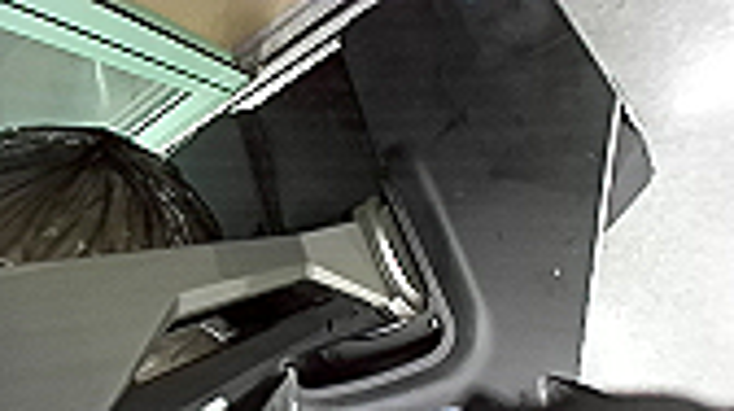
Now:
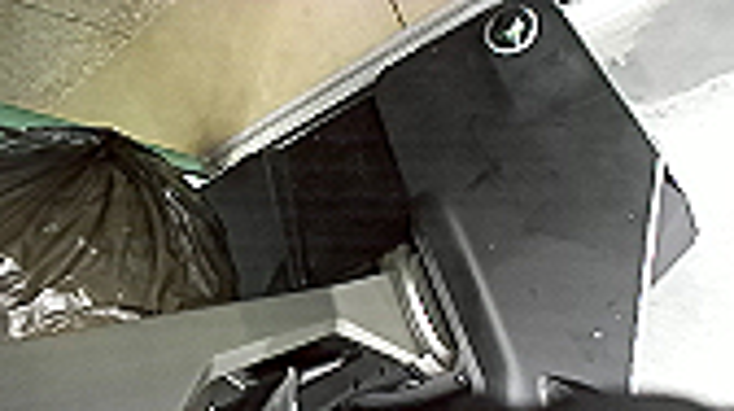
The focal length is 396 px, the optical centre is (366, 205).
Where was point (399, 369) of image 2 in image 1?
[372, 312]
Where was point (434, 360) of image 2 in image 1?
[404, 302]
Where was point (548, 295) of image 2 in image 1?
[512, 237]
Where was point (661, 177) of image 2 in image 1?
[618, 117]
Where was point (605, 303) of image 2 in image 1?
[564, 243]
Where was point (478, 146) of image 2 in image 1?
[445, 95]
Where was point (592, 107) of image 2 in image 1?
[554, 50]
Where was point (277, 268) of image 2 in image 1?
[256, 231]
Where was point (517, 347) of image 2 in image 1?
[484, 288]
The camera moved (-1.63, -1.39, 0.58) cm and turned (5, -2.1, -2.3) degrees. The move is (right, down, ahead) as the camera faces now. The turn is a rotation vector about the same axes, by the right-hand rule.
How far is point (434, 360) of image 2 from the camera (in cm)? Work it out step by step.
Same point in image 1: (404, 302)
Lens distortion: small
Corrected for the turn = (404, 302) rotated by (-5, 2.1, 2.3) degrees = (415, 342)
Parallax in x = 415 - 434 = -19 px
Pixels from centre = 415 - 366 = 49 px
Depth = (focal length · move right - pixels from centre · move ahead) / parallax = (396 · (-1.63) - 49 · 0.58) / (-19) = (-645.48 - 28.42) / (-19) = -673.9 / (-19) = 35.5 cm
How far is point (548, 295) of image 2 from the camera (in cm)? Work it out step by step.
Same point in image 1: (512, 237)
Lens distortion: small
Corrected for the turn = (512, 237) rotated by (-5, 2.1, 2.3) degrees = (528, 279)
Parallax in x = 528 - 548 = -20 px
Pixels from centre = 528 - 366 = 162 px
Depth = (focal length · move right - pixels from centre · move ahead) / parallax = (396 · (-1.63) - 162 · 0.58) / (-20) = (-645.48 - 93.96) / (-20) = -739.44 / (-20) = 37.0 cm
